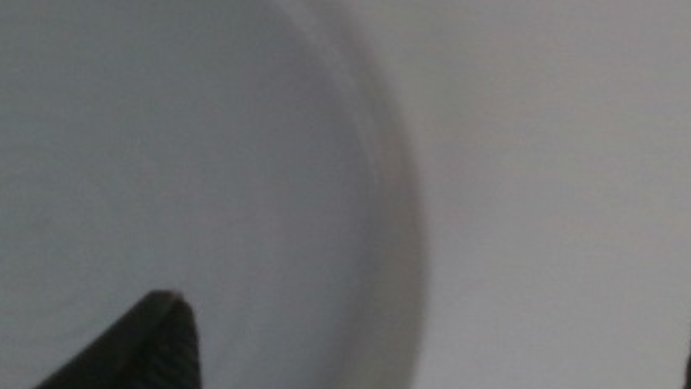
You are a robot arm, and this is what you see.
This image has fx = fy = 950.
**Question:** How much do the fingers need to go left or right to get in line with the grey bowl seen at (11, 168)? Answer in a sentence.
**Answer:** My estimate is 8.8 cm left.

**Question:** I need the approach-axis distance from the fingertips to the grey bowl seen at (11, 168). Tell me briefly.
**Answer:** About 8.8 cm along the axis.

